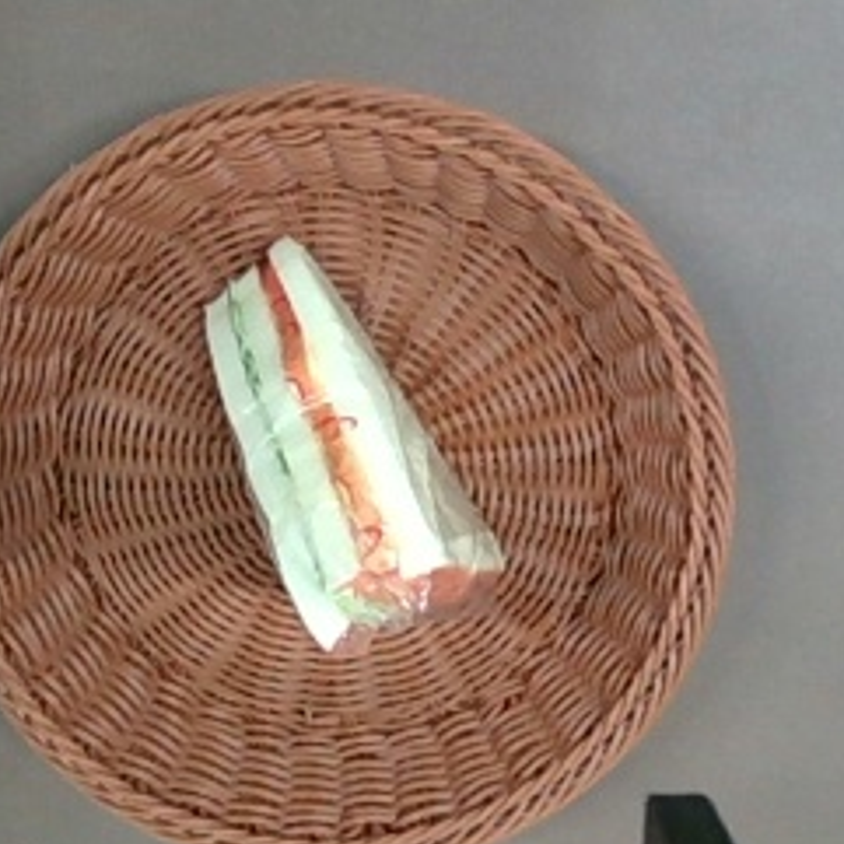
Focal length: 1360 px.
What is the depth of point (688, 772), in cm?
56.6
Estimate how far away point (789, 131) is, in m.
0.531
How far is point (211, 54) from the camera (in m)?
0.526
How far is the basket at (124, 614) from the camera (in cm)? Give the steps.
Physical size ≈ 29.3 cm
Edges: (45, 196), (612, 763)
Size in the image = sqrt((612 - 45)^2 + (763 - 196)^2) = 802 px
Distance = focal length * physical size / size in the image = 1360 * 29.3 / 802 = 49.7 cm
